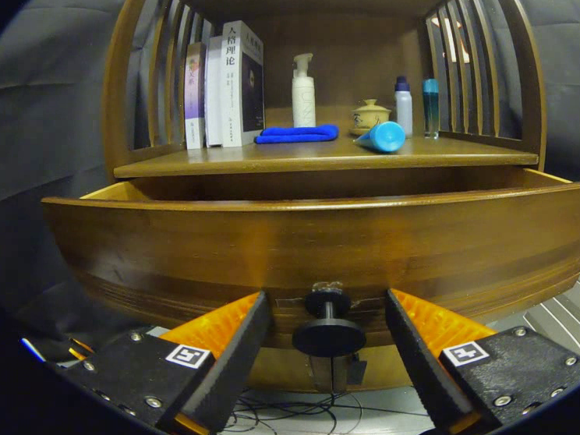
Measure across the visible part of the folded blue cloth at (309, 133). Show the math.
Real size ~ 13.9 cm
Opposite edges: (257, 137), (339, 132)
Size in pixels = sqrt((339 - 257)**2 + (137 - 132)**2) = 82 px
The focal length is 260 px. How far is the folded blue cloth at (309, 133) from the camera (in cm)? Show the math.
Depth = focal length * real size / size in pixels = 260 * 13.9 / 82 = 44.1 cm
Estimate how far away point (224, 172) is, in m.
0.235
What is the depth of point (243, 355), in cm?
8.5
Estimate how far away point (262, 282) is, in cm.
13.9
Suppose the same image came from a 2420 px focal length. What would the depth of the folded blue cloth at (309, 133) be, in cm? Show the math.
Depth = focal length * real size / size in pixels = 2420 * 13.9 / 82 = 410.2 cm
